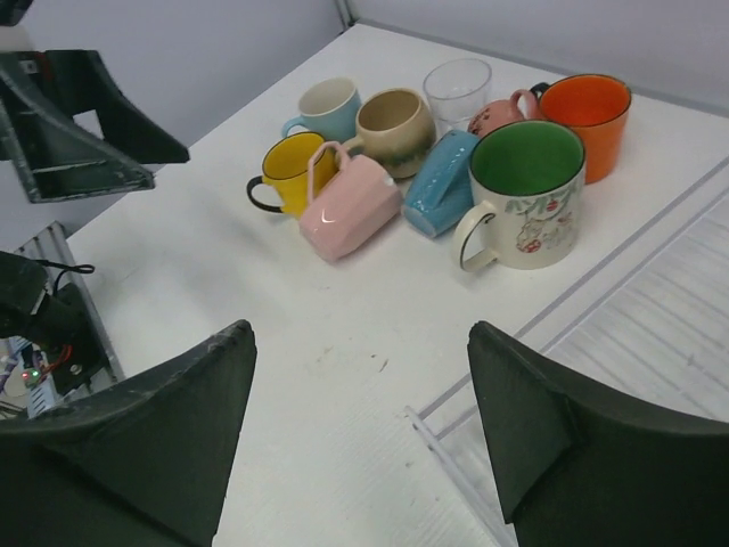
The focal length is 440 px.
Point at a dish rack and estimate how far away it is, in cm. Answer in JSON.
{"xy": [652, 341], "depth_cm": 38.2}
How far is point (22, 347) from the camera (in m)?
0.647
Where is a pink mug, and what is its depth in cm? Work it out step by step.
Pixel: (358, 202)
Opposite edges: (300, 231), (377, 163)
Apparent size = √((377 − 300)² + (231 − 163)²) = 103 px
True size ≈ 11.6 cm
Depth = focal length × true size ÷ apparent size = 440 × 11.6 ÷ 103 = 49.6 cm
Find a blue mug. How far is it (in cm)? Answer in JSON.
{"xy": [330, 105], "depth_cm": 60.3}
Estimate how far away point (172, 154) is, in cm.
42.1
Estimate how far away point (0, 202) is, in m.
0.759
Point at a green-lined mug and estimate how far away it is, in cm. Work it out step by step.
Pixel: (527, 165)
Opposite edges: (511, 267), (530, 121)
Apparent size = √((530 − 511)² + (267 − 121)²) = 147 px
True size ≈ 14.4 cm
Depth = focal length × true size ÷ apparent size = 440 × 14.4 ÷ 147 = 43.1 cm
